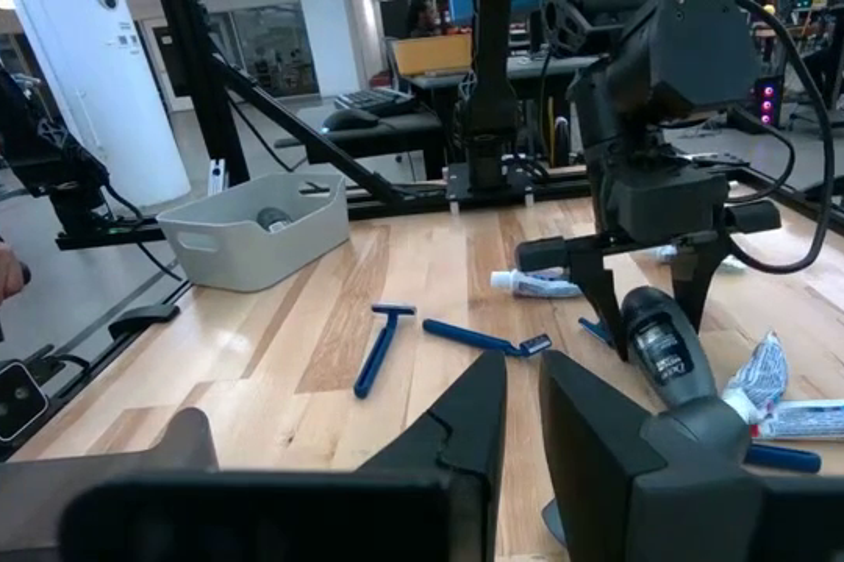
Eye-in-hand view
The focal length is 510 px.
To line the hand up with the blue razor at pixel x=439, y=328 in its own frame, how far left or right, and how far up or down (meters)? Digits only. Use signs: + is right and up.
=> (-0.041, -0.134)
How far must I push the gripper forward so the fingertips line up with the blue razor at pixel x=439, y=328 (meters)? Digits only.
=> 0.300
